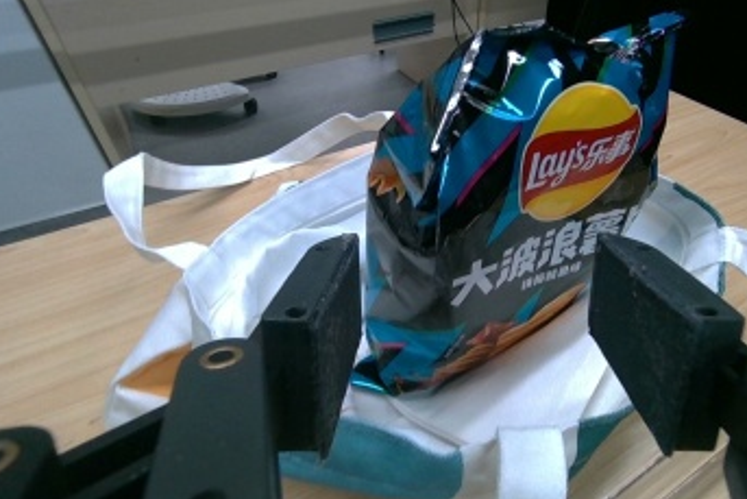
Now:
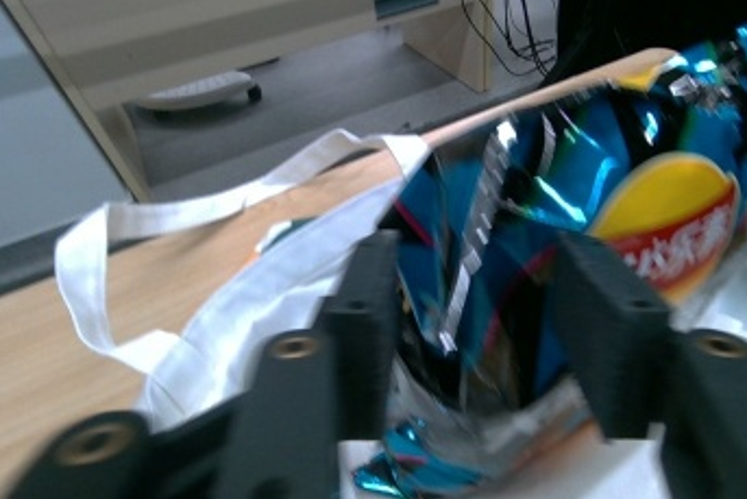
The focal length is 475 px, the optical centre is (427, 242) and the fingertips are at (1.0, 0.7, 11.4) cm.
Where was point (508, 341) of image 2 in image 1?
[473, 204]
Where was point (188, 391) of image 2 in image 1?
[213, 291]
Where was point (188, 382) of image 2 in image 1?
[214, 284]
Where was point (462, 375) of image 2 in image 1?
[437, 225]
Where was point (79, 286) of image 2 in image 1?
[123, 208]
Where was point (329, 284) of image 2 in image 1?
[329, 230]
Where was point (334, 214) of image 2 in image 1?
[337, 169]
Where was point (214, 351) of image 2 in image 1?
[234, 267]
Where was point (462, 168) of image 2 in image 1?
[446, 66]
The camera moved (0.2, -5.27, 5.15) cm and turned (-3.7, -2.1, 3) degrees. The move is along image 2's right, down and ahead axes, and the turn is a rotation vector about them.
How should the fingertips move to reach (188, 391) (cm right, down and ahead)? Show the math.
Same point in image 1: (213, 291)
Lens distortion: small
Without the rotation = (213, 291) rotated by (3.7, 2.1, -3) degrees = (237, 270)
Parallax in y = 270 - 391 = -121 px
Pixels from centre = 270 - 242 = 28 px
Depth = (focal length * move down - pixels from centre * move ahead) / parallax = (475 * (-5.27) - 28 * 5.15) / (-121) = (-2503.25 - 144.2) / (-121) = -2647.45 / (-121) = 21.9 cm
Right of the camera = (x - centre x) * depth / focal length = (188 - 427) * 21.9 / 475 = -11.0 cm
Down from the camera = (y - centre y) * depth / focal length = (391 - 242) * 21.9 / 475 = 6.9 cm
Offset = (right, down, depth) - fingertips = (-11.0, 6.9, 21.9) - (1.0, 0.7, 11.4) = (-12.0, 6.2, 10.5) cm
Is that point where the fingertips would close? no
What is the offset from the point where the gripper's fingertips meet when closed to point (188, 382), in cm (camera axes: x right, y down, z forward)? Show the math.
Same point in image 1: (214, 284)
Lens distortion: small
Without the rotation = (214, 284) rotated by (3.7, 2.1, -3) degrees = (237, 263)
Parallax in y = 263 - 382 = -119 px
Pixels from centre = 263 - 242 = 21 px
Depth = (focal length * move down - pixels from centre * move ahead) / parallax = (475 * (-5.27) - 21 * 5.15) / (-119) = (-2503.25 - 108.15) / (-119) = -2611.4 / (-119) = 21.9 cm
Right of the camera = (x - centre x) * depth / focal length = (188 - 427) * 21.9 / 475 = -11.0 cm
Down from the camera = (y - centre y) * depth / focal length = (382 - 242) * 21.9 / 475 = 6.5 cm
Offset = (right, down, depth) - fingertips = (-11.0, 6.5, 21.9) - (1.0, 0.7, 11.4) = (-12.0, 5.8, 10.5) cm
Is that point where the fingertips would close? no
